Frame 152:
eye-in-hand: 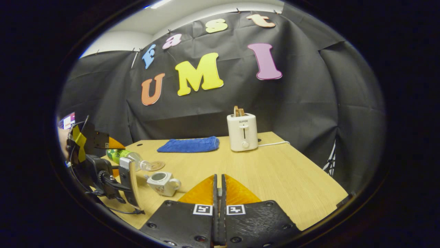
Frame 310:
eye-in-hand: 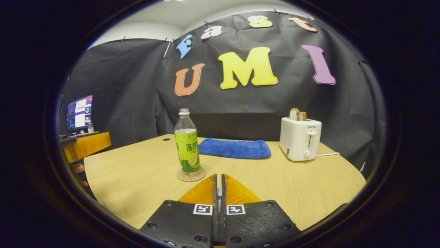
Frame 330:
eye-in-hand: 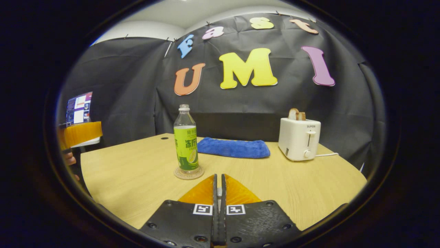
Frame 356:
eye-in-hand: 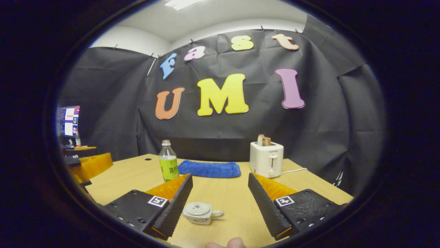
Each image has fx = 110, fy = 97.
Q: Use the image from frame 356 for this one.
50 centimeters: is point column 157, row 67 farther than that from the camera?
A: Yes.
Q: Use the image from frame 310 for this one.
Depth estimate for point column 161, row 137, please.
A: Somewhere near 78.2 centimeters.
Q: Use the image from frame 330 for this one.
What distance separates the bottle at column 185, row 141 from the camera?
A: That's 25.4 centimeters.
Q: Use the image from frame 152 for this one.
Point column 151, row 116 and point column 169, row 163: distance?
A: I'd say 64.0 centimeters.
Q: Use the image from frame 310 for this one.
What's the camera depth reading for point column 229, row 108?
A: About 66.3 centimeters.
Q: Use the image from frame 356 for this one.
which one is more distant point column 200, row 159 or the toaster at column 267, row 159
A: Point column 200, row 159, it's more distant.
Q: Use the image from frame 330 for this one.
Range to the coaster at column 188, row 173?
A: The coaster at column 188, row 173 sits about 27.4 centimeters away.
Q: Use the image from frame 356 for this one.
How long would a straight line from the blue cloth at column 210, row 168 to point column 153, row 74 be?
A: Around 133.6 centimeters, point to point.
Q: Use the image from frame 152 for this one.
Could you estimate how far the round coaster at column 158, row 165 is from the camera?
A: It's roughly 37.9 centimeters from the lens.
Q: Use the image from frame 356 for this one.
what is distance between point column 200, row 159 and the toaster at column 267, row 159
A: I'd say 49.1 centimeters.
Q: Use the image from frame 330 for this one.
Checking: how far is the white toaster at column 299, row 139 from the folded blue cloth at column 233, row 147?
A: 28.2 centimeters or so.
